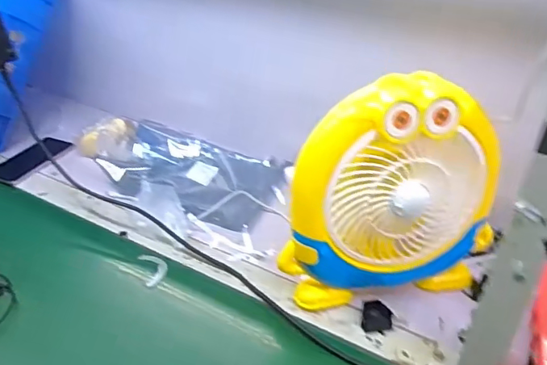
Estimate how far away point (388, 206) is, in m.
0.534
